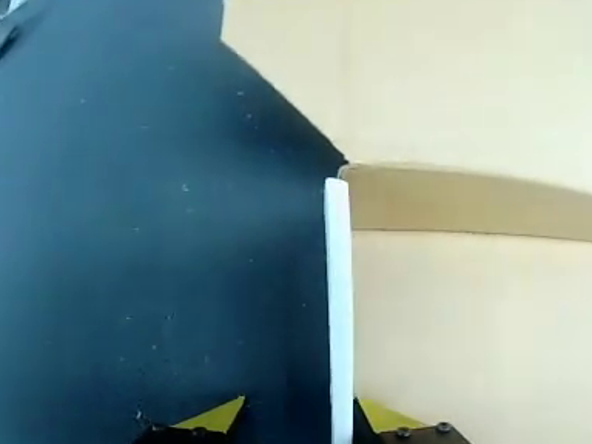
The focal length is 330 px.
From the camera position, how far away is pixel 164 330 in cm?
11.7

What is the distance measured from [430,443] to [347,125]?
0.09 meters

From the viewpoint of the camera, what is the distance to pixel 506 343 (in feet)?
0.34

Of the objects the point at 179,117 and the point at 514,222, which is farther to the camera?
the point at 179,117

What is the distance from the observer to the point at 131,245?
0.425ft

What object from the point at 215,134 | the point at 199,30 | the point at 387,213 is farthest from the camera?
the point at 199,30

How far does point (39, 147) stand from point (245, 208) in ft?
0.50

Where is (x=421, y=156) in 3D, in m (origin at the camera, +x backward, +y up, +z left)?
(-0.091, 0.021, -0.037)

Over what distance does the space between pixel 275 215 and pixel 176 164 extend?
0.05 meters

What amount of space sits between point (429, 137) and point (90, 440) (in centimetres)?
18.1

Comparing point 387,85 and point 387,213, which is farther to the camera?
point 387,213

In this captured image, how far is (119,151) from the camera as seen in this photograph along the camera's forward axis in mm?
147

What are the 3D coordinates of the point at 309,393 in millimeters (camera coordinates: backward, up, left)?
(-106, -62, -5)

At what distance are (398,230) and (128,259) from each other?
113 millimetres

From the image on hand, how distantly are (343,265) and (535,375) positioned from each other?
10.3 centimetres

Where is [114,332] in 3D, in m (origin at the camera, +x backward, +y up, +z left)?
(-0.117, -0.043, 0.078)

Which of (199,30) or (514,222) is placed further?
(199,30)

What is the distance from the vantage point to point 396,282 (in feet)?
0.38

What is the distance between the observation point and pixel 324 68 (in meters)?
0.10

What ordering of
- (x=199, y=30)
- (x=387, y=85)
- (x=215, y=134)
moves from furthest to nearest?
(x=199, y=30) → (x=215, y=134) → (x=387, y=85)

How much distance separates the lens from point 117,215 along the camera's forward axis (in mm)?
135

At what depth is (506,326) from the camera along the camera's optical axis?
107 mm

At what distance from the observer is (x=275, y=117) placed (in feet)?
0.48
